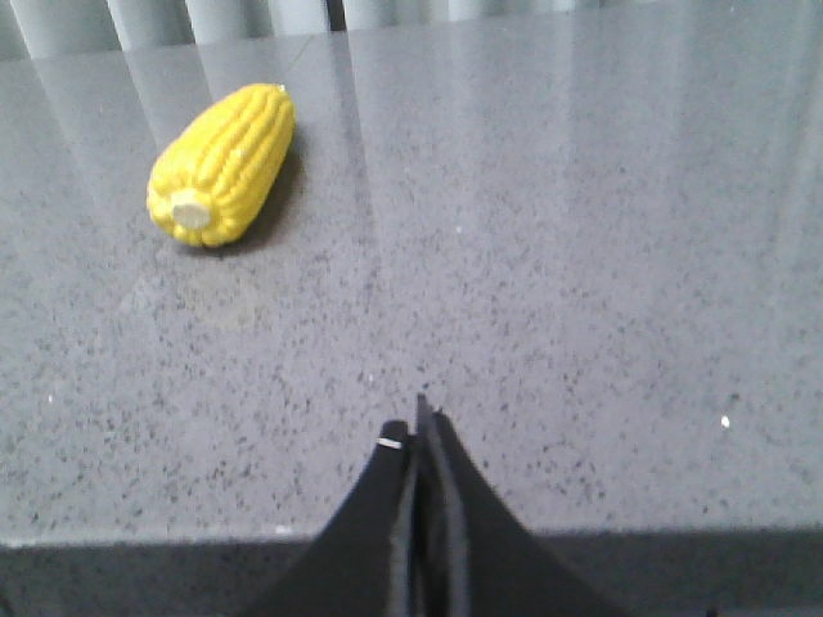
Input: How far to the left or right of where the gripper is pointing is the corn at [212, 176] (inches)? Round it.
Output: 4 inches left.
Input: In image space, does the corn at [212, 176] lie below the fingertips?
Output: No.
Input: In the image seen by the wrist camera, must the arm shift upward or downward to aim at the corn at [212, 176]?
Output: Up.
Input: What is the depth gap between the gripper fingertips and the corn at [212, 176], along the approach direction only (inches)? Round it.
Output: 7 inches.
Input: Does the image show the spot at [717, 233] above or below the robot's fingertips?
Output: Above.
